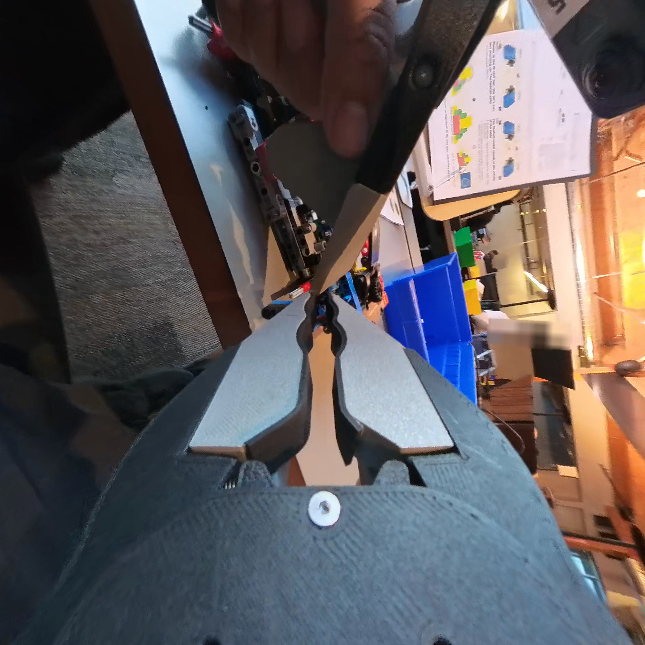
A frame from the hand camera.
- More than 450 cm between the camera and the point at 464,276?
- No
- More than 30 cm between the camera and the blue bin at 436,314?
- Yes
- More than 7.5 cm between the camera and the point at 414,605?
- No
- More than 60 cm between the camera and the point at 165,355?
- Yes
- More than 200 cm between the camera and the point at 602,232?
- Yes
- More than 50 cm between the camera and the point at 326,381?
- No
